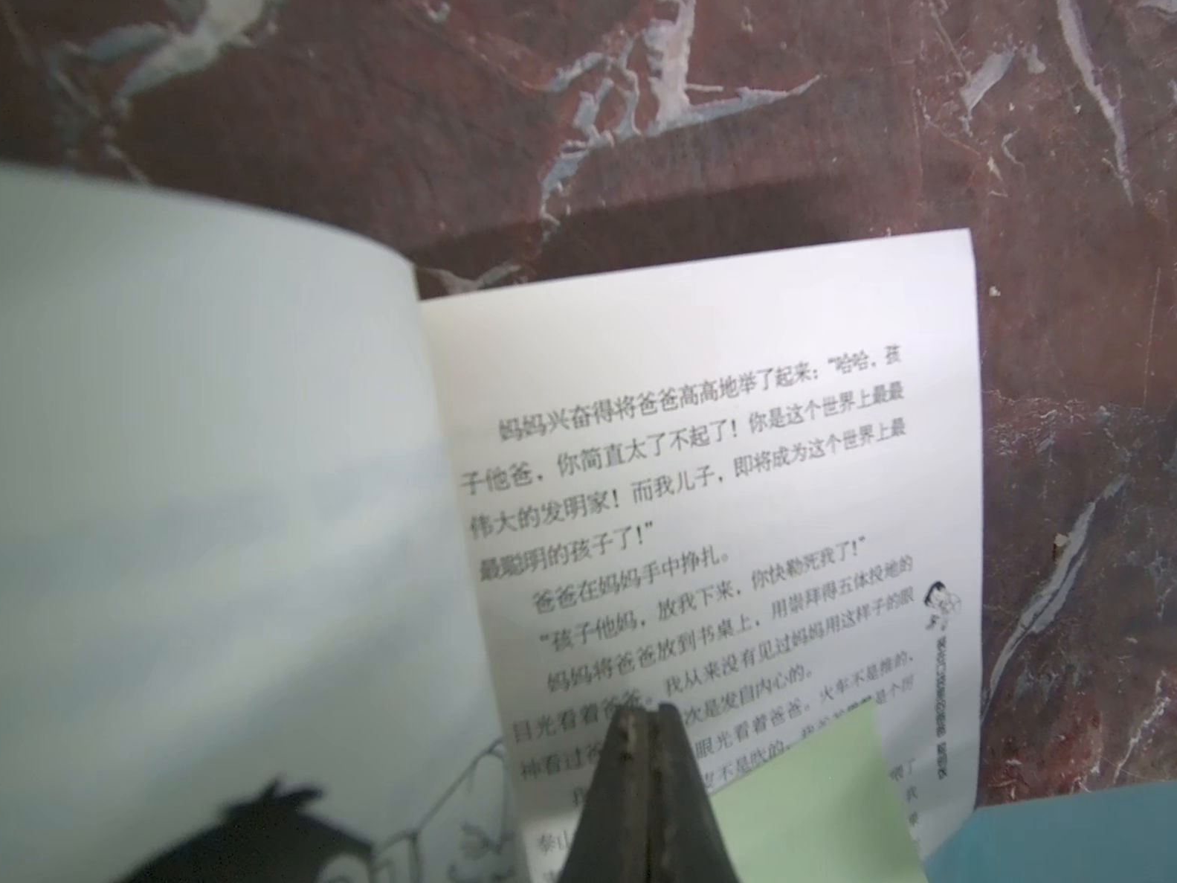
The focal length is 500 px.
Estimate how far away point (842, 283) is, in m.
0.116
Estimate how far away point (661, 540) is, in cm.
9.8
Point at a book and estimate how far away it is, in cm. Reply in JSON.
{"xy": [512, 447], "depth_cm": 8.9}
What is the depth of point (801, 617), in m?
0.113
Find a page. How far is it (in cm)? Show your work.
Pixel: (715, 428)
Opposite edges: (695, 264), (757, 765)
Apparent size = √((757 − 695)² + (765 − 264)²) = 505 px
Real size ≈ 10.2 cm
Depth = focal length × real size / apparent size = 500 × 10.2 / 505 = 10.1 cm
